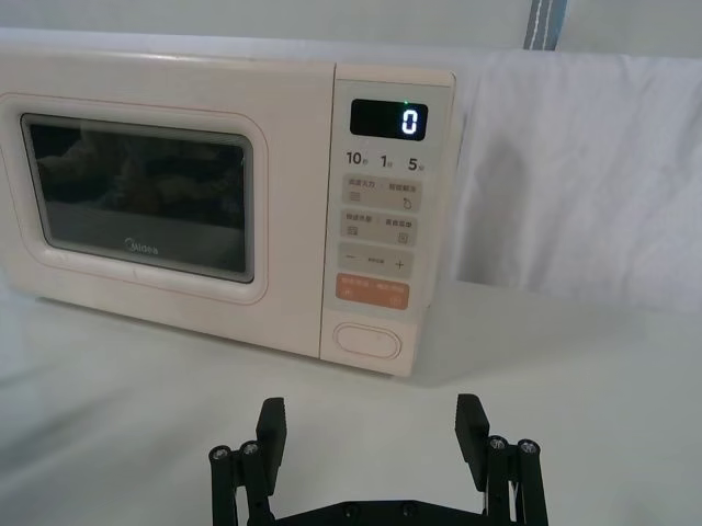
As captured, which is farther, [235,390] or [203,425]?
[235,390]

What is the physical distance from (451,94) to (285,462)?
27.1 centimetres

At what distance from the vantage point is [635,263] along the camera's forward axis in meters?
0.612

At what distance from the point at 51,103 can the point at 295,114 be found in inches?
8.40

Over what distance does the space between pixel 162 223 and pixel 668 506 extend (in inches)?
17.17

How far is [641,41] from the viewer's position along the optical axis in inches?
23.12

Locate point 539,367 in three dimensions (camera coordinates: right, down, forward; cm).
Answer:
(18.6, 10.0, 42.3)

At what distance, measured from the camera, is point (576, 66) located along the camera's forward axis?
54.7 cm

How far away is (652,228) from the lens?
0.591m

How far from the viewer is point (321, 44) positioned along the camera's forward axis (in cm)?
52.9

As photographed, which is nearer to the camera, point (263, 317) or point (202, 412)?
point (202, 412)

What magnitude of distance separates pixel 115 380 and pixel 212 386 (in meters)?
0.080

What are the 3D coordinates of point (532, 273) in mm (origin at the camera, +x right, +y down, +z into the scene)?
(277, 12, 654)

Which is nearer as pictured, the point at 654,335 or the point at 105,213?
the point at 105,213

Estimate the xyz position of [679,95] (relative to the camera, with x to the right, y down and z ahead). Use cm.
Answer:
(41.0, -21.2, 53.3)

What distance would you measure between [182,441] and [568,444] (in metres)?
0.288

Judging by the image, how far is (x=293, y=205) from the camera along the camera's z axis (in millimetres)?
335

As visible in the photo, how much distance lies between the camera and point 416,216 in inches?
12.36

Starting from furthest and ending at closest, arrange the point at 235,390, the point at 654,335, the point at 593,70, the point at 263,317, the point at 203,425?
the point at 593,70, the point at 654,335, the point at 263,317, the point at 235,390, the point at 203,425

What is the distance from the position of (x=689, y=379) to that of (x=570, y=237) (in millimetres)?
254

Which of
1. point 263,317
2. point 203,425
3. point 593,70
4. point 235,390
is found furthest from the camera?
point 593,70

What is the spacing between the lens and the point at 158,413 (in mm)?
326

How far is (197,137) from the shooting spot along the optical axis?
0.339 m
